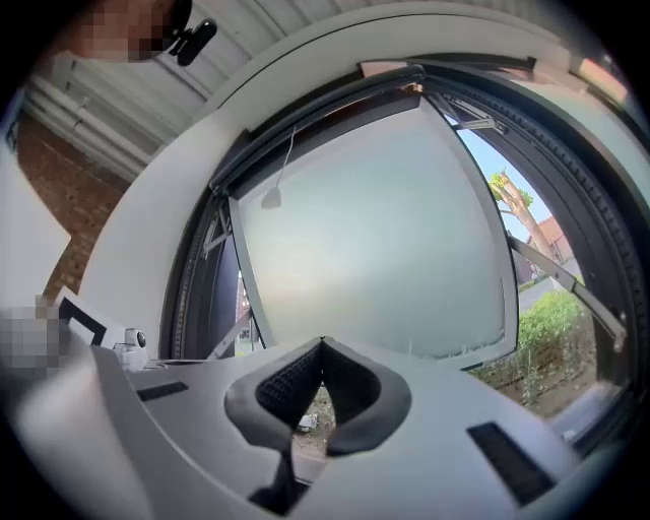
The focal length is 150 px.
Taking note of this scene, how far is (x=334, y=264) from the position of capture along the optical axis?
0.43 metres

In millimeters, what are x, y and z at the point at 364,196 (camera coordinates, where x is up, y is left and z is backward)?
(182, -108, -399)

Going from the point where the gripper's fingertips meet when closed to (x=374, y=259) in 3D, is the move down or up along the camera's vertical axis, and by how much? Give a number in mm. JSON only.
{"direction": "up", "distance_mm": 60}

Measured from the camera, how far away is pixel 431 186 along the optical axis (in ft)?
1.08

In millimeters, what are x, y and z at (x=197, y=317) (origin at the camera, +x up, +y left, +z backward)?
(-155, 358, -345)

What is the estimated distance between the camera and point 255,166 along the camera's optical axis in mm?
451

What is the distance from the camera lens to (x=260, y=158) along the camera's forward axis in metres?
0.43

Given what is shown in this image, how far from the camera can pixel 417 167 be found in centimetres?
33.9

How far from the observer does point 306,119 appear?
0.35m

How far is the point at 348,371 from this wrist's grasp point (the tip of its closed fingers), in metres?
0.04

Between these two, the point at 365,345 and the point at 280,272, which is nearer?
the point at 365,345

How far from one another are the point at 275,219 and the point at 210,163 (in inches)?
19.85

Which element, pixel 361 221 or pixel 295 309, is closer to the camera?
pixel 361 221

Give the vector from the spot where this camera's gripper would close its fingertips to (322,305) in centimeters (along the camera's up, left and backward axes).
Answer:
(-7.3, 0.1, -33.5)

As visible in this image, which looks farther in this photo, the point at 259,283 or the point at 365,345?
the point at 259,283

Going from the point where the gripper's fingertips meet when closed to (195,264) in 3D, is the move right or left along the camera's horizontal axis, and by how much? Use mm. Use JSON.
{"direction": "left", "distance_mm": 372}

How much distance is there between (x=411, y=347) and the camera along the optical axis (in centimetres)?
34.1

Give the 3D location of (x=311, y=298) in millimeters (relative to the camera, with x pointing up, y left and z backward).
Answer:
(-109, 41, -456)

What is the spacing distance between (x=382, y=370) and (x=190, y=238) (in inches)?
22.96

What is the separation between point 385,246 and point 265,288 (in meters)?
0.42

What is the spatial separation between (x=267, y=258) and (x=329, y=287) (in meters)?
0.24

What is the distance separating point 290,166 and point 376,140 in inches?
11.61

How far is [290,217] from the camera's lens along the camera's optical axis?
1.587ft

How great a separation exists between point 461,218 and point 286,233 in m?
0.50

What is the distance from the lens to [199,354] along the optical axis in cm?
31.4
